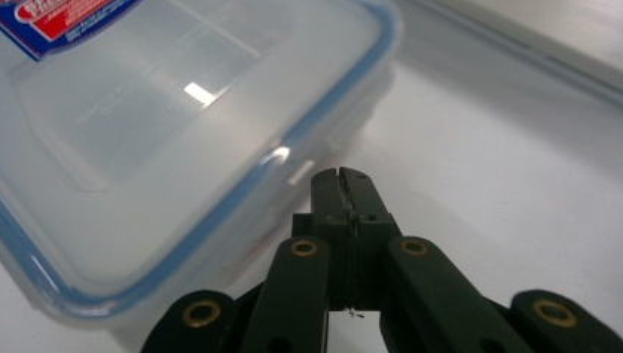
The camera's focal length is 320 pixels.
Operator: From this vantage point, how far off is the spot at [121, 106]? (in m) Tell me briefly.
Robot: About 0.176 meters.
Operator: For this image, determine the depth of the box near [143, 133]. (in m) Tell me briefly.
Robot: 0.169 meters, roughly.
Operator: Is the spot at [598, 91] farther from the camera than the spot at [127, 323], or is it the other way around? Tell me briefly.
Robot: The spot at [598, 91], I'd say.
Operator: In terms of depth, which comes first from the camera: the spot at [188, 230] or the spot at [161, 15]? Tell me briefly.
Robot: That's the spot at [188, 230].
